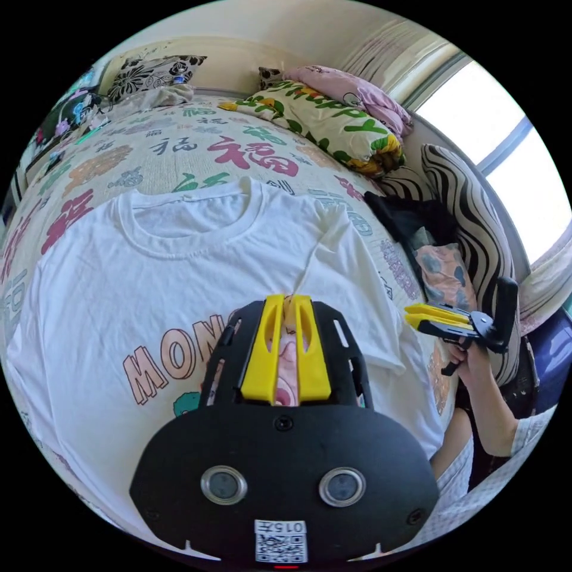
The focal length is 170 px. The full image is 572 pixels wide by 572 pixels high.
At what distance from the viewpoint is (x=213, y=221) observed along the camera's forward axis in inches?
7.36

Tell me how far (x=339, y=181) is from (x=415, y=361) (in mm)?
544

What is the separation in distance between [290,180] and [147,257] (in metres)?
0.311

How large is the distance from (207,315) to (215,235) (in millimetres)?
95

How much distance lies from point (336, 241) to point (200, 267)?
0.206 m

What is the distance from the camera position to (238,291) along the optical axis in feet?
0.554

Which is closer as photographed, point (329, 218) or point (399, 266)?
point (329, 218)

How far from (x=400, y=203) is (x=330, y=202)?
0.402 m

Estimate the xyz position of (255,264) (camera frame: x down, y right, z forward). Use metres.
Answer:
(-0.031, -0.039, 0.187)

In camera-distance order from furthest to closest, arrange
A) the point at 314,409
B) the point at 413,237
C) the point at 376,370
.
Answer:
the point at 413,237 → the point at 376,370 → the point at 314,409

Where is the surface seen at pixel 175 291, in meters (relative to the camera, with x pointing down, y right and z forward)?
(-0.001, -0.112, 0.141)

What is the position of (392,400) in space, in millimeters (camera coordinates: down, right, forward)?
(173, 165, 202)

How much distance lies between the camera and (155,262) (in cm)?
14.2

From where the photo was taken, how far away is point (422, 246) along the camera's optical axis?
16.81 inches

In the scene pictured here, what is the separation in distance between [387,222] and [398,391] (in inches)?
18.04

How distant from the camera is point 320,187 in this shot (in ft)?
1.185

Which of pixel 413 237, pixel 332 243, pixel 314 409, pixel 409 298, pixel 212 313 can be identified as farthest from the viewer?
pixel 413 237

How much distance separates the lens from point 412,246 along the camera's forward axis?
0.448 meters

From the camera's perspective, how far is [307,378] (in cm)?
6.6

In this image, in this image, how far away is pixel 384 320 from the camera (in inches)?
9.77

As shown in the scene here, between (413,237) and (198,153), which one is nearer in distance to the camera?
(198,153)

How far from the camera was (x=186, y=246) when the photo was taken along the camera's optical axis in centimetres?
16.1
